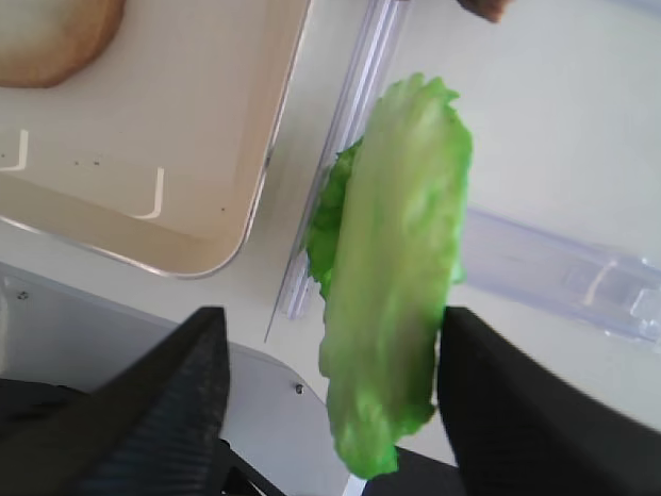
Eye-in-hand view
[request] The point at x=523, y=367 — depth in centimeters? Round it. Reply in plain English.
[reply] The camera is 9 cm from the point at x=523, y=367.
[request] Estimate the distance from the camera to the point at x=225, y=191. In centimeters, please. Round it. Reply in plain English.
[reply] About 23 cm from the camera.
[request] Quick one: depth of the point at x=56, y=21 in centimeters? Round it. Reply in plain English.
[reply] The camera is 20 cm from the point at x=56, y=21.
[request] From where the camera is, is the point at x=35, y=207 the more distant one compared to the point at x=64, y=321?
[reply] No.
